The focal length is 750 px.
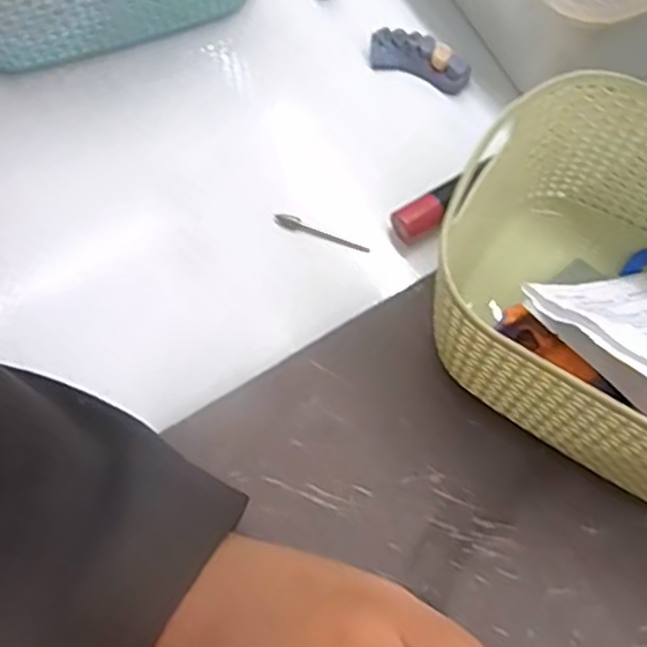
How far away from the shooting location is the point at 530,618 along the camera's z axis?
10.94 inches

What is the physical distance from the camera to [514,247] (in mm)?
321

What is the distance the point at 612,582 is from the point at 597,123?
171 millimetres

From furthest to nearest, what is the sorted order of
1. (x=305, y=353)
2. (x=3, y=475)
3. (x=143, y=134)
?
(x=143, y=134) > (x=305, y=353) > (x=3, y=475)

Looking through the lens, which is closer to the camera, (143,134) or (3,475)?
(3,475)

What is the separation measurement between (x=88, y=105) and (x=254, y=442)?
0.188 metres

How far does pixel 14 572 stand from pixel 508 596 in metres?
0.177

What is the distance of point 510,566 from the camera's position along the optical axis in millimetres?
284

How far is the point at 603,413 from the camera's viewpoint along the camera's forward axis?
9.06 inches

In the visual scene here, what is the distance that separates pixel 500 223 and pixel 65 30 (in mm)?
220

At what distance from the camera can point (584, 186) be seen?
32.0cm

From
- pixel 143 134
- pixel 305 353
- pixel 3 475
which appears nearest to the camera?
pixel 3 475

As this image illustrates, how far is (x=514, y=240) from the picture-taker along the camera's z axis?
32.2cm

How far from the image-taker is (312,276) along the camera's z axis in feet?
1.067

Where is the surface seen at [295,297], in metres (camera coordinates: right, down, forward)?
(-0.012, -0.012, 0.321)

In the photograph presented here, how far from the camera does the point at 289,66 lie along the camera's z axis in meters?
0.373

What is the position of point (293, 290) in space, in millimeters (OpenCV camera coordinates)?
(-13, -15, 322)

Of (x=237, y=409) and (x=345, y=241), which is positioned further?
(x=345, y=241)

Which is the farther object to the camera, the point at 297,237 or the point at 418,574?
the point at 297,237

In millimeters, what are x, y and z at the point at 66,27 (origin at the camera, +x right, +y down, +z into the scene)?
(-120, -139, 342)

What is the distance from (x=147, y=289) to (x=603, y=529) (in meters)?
0.205

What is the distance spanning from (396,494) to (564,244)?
0.418 feet

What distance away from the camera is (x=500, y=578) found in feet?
0.929
